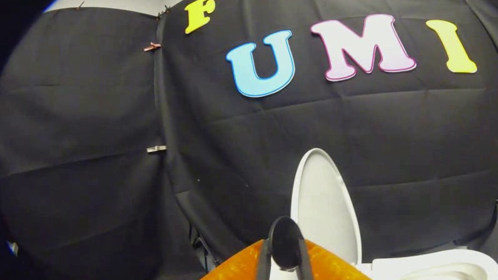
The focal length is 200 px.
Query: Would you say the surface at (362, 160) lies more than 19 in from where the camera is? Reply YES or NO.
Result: YES.
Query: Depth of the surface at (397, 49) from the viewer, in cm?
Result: Maybe 51.8 cm.
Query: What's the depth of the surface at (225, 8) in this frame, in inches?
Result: It's about 34.5 in away.
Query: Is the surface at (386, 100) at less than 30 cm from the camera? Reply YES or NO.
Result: NO.
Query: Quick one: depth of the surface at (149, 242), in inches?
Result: Depth: 34.6 in.
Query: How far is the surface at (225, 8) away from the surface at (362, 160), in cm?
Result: Looks like 106.6 cm.
